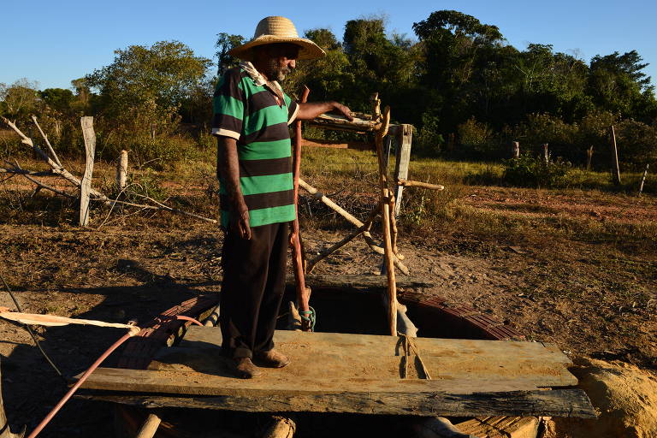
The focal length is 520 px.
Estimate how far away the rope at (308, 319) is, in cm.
313.4
